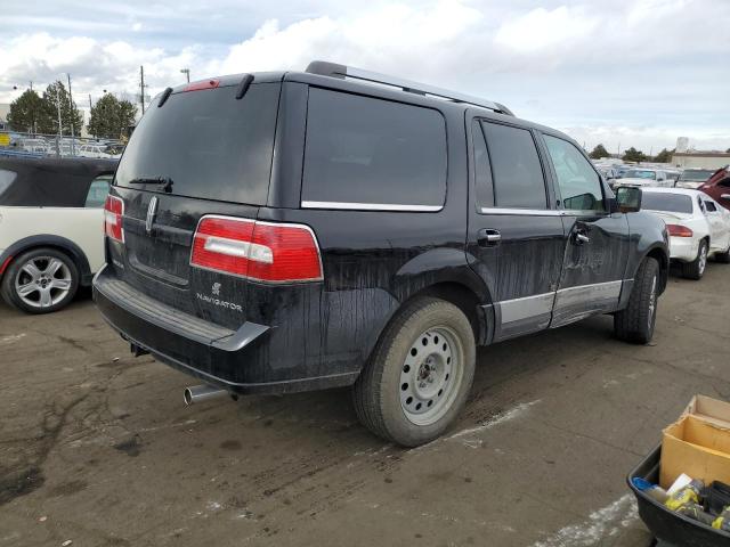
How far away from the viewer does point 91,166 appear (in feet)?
20.6

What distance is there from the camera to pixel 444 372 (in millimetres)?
3543

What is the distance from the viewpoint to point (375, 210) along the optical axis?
298 cm

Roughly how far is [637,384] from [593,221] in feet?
4.35

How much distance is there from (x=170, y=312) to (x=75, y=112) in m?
83.7

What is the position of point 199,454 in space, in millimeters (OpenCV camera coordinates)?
(-934, 1017, 3340)

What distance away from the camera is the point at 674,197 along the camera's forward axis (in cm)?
1012

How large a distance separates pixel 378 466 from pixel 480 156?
6.37 feet

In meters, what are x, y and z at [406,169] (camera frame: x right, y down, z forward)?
(0.22, -0.56, 3.20)

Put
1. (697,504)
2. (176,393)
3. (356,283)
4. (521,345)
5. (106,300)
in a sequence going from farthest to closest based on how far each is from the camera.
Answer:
(521,345)
(176,393)
(106,300)
(356,283)
(697,504)

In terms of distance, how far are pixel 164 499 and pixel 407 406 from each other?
1.36m

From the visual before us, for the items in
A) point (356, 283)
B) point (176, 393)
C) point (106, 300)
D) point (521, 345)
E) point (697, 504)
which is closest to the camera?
point (697, 504)

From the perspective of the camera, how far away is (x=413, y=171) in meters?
3.23

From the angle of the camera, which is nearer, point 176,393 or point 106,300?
point 106,300

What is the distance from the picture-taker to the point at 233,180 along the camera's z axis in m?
2.80

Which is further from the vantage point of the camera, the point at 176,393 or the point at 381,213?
the point at 176,393

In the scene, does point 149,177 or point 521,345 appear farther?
point 521,345

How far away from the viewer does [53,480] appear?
3.03m

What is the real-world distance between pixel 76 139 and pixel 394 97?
21.8 m

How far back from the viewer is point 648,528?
2.51 meters

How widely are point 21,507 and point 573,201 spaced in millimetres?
3985

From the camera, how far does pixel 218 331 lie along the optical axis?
2.81 m

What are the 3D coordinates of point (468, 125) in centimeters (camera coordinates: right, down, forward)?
(63, -90, 360)
